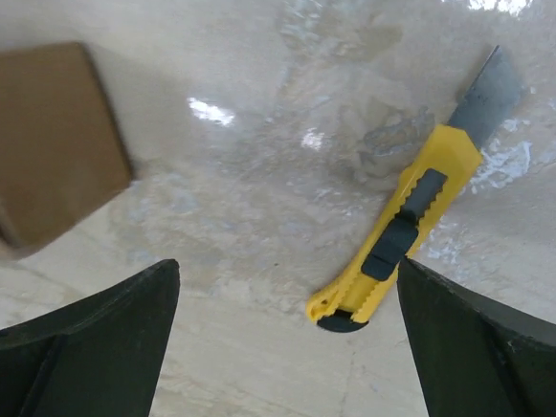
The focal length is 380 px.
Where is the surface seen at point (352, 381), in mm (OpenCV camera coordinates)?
(49, 114, 242)

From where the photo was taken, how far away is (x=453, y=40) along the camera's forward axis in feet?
0.46

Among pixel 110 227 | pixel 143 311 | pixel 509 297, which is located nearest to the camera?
pixel 143 311

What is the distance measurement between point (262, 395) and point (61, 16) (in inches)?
10.27

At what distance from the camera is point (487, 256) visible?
6.92 inches

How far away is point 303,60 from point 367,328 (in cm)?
15.1

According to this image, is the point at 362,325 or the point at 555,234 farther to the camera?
the point at 362,325

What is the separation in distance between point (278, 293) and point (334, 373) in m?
0.07

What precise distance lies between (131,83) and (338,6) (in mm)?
100

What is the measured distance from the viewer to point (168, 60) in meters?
0.17

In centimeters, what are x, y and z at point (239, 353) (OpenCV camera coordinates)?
(-2.6, 10.0, 25.7)

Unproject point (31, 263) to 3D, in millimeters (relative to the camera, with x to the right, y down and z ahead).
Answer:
(-173, 39, 266)

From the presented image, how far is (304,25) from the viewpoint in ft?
0.49

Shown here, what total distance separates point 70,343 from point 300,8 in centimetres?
13.7

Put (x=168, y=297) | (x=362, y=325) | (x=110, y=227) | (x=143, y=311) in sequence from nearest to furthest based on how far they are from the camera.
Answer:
1. (x=143, y=311)
2. (x=168, y=297)
3. (x=362, y=325)
4. (x=110, y=227)

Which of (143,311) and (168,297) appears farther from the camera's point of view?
(168,297)

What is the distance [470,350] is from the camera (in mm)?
86

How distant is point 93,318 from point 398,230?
128 mm

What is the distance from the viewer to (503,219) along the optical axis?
0.542 feet

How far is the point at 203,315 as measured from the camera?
247 millimetres

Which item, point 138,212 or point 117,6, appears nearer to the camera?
point 117,6

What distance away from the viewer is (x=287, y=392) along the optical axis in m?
0.27

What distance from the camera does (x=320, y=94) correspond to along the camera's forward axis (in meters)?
0.16
